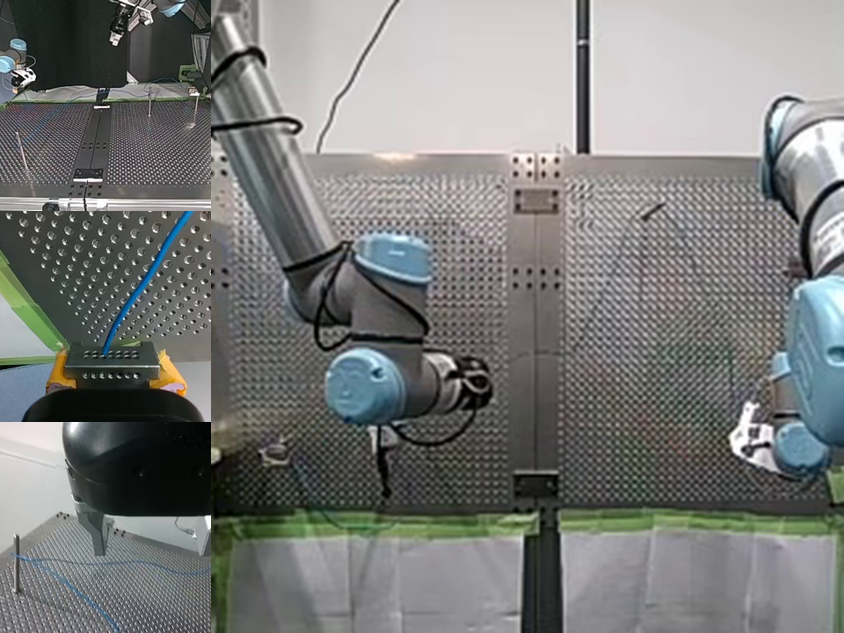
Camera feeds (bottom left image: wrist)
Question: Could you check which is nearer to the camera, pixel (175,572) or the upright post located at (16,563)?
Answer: upright post located at (16,563)

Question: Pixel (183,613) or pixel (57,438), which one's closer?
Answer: pixel (183,613)

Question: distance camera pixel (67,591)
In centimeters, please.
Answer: 70.8

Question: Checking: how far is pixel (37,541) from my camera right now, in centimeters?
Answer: 90.6

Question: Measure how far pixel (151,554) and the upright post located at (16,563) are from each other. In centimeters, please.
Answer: 47.0

